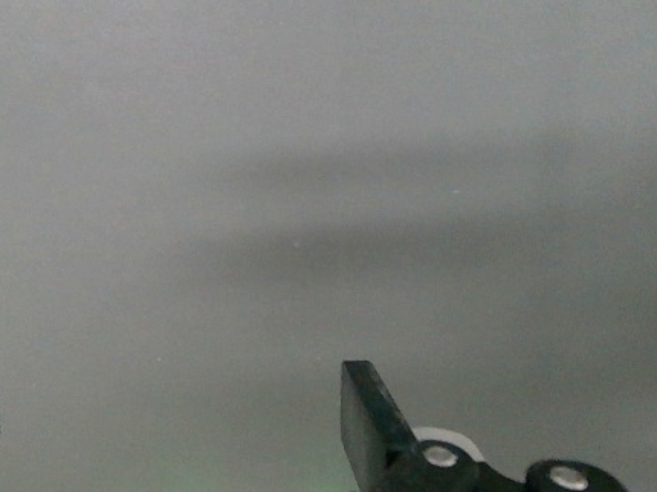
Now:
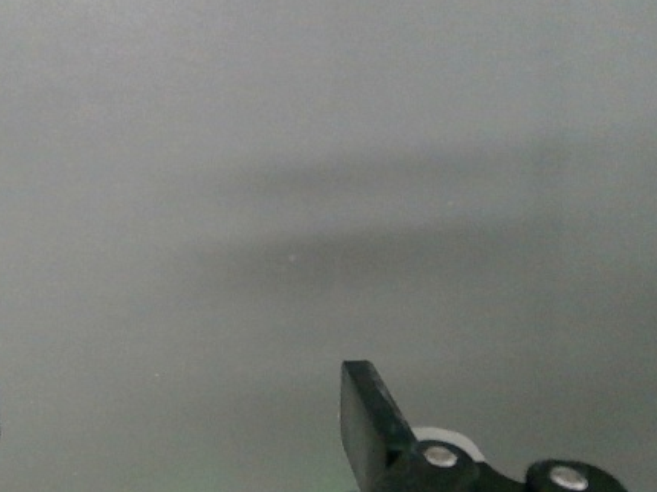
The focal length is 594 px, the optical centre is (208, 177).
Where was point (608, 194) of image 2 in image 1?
[615, 186]
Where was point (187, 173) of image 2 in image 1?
[193, 158]
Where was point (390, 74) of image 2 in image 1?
[399, 61]
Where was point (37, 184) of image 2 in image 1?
[42, 167]
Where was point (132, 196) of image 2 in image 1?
[137, 180]
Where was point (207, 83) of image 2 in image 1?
[214, 67]
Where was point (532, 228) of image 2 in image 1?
[538, 218]
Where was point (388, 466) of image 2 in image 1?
on the gripper
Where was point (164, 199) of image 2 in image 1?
[169, 184]
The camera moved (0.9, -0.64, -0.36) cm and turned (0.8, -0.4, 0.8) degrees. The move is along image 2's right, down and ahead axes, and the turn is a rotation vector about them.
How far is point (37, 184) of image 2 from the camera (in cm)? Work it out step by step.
Match in image 1: (42, 167)
Lens distortion: small
With the camera's turn undone = (42, 167) rotated by (-0.8, 0.4, -0.8) degrees = (46, 178)
Parallax in x = 46 - 37 = 9 px, too small to triangulate
Depth by eye ≈ 56.1 cm
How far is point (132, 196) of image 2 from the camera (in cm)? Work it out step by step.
Match in image 1: (137, 180)
Lens distortion: small
With the camera's turn undone = (137, 180) rotated by (-0.8, 0.4, -0.8) degrees = (141, 189)
Parallax in x = 141 - 132 = 9 px, too small to triangulate
Depth by eye ≈ 56.3 cm
